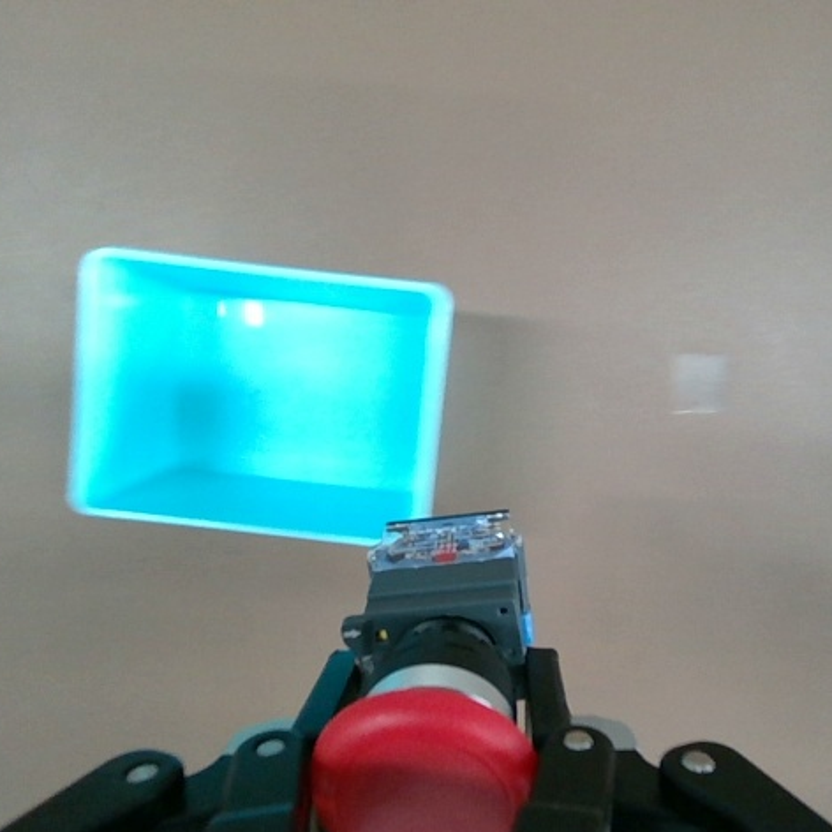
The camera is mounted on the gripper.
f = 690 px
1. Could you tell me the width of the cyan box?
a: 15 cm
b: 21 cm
a: 15 cm
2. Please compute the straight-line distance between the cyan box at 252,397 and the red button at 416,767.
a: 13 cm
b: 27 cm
b: 27 cm
